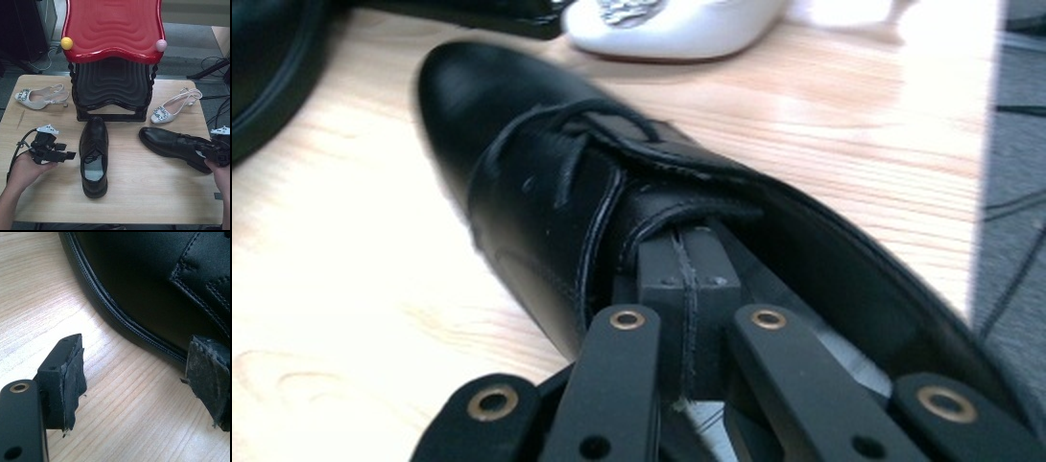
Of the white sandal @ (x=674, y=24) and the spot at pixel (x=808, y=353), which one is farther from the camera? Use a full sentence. In terms of distance to the camera, between the spot at pixel (x=808, y=353) and the white sandal @ (x=674, y=24) the larger belongs to the white sandal @ (x=674, y=24).
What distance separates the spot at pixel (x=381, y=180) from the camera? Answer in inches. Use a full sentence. The spot at pixel (x=381, y=180) sits 9 inches from the camera.
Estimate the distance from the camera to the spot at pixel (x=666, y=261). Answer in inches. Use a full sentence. The image puts the spot at pixel (x=666, y=261) at a depth of 3 inches.
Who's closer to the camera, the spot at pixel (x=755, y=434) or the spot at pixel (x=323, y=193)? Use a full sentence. Of the spot at pixel (x=755, y=434) and the spot at pixel (x=323, y=193), the shallower in depth is the spot at pixel (x=755, y=434).
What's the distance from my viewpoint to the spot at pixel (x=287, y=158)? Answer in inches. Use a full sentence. The distance between the lens and the spot at pixel (x=287, y=158) is 10 inches.
